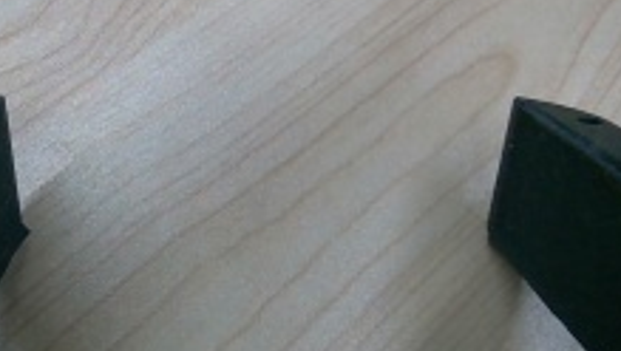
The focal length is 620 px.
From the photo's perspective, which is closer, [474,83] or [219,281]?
[219,281]

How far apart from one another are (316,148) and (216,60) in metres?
0.025

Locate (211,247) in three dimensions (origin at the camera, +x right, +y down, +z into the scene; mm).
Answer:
(-17, 12, 101)

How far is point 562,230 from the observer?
7.9cm

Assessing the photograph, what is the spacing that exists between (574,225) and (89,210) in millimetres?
71

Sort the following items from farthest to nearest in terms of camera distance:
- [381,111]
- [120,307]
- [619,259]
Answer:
[381,111], [120,307], [619,259]

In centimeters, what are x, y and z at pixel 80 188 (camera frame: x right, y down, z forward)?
(-3.9, 0.2, 10.0)

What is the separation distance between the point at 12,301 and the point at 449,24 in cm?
9.5

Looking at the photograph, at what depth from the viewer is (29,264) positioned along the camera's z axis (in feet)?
0.309

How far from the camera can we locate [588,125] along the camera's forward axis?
8.0 centimetres

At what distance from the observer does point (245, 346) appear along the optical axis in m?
0.096

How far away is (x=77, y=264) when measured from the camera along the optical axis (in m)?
0.096

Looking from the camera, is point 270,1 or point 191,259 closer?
point 191,259

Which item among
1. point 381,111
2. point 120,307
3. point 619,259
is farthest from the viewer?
point 381,111

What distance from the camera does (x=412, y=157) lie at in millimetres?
114

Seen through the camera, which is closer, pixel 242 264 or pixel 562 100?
pixel 242 264

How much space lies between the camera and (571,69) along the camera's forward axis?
0.126 meters

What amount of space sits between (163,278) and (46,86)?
0.042 meters

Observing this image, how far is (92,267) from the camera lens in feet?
0.315

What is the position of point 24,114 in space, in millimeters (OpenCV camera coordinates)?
(-51, -11, 103)

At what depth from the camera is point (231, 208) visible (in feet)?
0.341

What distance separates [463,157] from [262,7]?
0.047m
